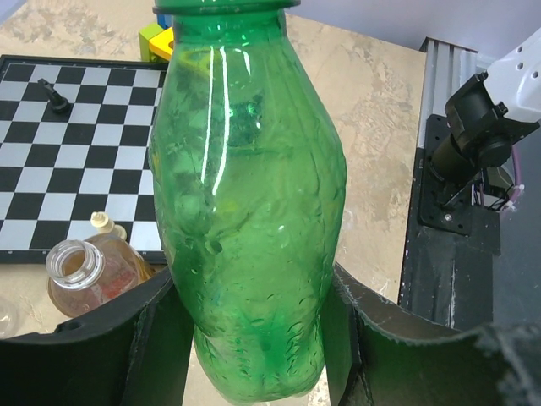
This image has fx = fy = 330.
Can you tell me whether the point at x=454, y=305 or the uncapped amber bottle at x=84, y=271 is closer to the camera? the uncapped amber bottle at x=84, y=271
